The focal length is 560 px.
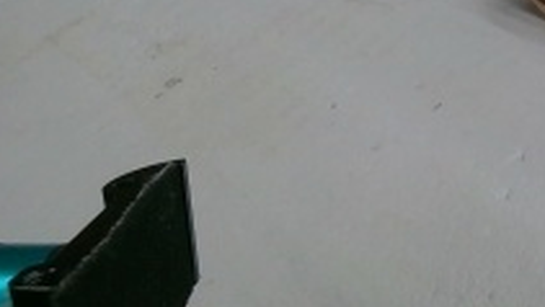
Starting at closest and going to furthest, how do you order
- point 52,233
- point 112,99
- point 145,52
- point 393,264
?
point 393,264
point 52,233
point 112,99
point 145,52

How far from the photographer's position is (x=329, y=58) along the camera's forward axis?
26.3cm

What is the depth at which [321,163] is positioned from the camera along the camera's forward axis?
0.219m

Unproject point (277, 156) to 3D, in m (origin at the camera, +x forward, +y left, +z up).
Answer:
(0.228, -0.003, -0.001)

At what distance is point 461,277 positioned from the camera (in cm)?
17.1

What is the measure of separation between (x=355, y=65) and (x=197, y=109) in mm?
74

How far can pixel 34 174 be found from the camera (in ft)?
0.840

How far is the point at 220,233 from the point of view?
0.208m

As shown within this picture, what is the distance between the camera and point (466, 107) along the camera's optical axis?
22.1 centimetres

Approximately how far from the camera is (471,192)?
19.3 centimetres

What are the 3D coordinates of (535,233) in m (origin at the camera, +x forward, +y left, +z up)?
(0.175, -0.087, -0.027)

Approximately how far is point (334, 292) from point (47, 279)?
0.406 ft

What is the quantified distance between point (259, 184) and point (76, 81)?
5.06 inches

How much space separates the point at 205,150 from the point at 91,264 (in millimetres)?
168

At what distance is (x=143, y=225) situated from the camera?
87 millimetres

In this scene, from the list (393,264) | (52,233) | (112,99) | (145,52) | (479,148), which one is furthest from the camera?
(145,52)

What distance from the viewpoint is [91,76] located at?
0.298m

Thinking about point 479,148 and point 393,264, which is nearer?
point 393,264

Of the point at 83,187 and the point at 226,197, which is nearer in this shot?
the point at 226,197

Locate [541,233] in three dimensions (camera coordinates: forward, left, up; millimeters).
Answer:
(174, -89, -27)

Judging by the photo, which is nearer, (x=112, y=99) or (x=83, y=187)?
(x=83, y=187)

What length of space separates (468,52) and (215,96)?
11.6 cm

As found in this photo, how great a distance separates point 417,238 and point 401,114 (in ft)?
0.201
